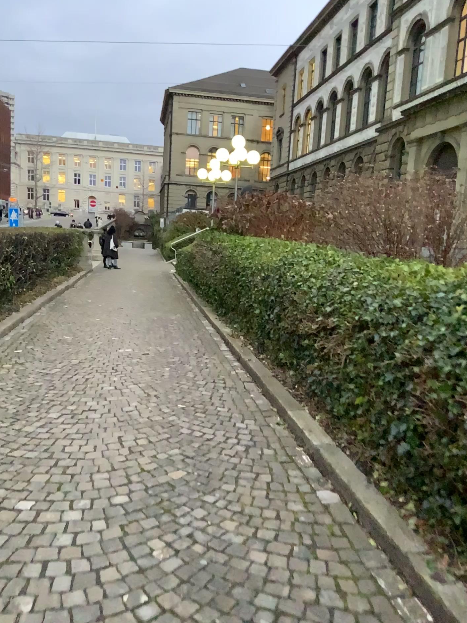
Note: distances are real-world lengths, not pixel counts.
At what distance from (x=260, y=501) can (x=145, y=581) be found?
2.93ft

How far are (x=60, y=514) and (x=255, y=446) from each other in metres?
1.44

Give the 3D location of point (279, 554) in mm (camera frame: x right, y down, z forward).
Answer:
(216, 1125, 2459)

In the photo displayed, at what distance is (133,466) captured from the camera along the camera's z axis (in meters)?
3.27

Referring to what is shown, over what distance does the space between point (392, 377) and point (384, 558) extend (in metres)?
1.14

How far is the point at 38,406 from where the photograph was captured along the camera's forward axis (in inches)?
170

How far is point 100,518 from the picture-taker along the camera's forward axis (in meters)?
2.67

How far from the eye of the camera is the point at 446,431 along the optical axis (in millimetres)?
2602

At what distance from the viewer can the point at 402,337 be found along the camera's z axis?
131 inches

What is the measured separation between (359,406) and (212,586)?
1.73m

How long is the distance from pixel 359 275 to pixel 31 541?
3224mm

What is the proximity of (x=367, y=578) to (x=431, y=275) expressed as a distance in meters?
2.21

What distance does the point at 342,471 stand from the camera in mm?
3194

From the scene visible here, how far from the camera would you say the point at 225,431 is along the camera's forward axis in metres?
3.95

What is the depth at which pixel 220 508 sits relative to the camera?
2830mm

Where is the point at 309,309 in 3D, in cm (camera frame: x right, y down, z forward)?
(72, -2, 497)

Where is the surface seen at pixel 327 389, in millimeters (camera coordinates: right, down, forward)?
(748, 622, 4205)

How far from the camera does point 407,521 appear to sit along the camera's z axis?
8.82 feet
